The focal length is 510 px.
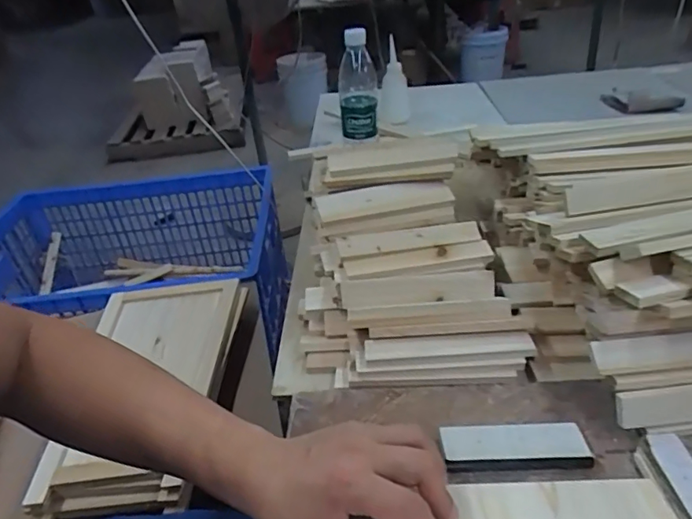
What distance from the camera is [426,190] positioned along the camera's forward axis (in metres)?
0.595

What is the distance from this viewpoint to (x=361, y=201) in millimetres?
591

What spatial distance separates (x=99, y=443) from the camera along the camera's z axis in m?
0.406

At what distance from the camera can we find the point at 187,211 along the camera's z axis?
67.63 inches

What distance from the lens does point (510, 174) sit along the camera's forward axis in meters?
0.758

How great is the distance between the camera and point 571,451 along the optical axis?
1.282 ft

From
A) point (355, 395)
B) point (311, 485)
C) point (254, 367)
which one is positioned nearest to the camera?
point (311, 485)

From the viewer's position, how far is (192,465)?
374 mm

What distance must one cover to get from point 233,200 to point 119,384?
1.363 metres

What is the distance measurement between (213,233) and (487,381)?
1447 millimetres

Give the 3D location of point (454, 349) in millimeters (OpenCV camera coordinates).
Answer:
(102, 85, 480)

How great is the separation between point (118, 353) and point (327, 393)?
18.6 centimetres

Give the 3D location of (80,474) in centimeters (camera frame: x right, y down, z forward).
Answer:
(-36.3, 29.4, 69.6)

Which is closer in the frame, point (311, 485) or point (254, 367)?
point (311, 485)

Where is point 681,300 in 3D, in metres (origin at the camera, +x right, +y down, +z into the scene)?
(0.264, 0.032, 0.401)

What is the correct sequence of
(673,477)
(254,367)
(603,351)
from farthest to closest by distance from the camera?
1. (254,367)
2. (603,351)
3. (673,477)

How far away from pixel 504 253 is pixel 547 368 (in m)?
0.152

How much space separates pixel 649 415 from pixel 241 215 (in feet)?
4.897

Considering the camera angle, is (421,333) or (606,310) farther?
(421,333)

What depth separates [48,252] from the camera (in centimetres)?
170.5

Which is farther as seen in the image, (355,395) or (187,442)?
(355,395)

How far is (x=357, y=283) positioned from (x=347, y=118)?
0.411 meters

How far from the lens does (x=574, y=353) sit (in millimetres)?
490
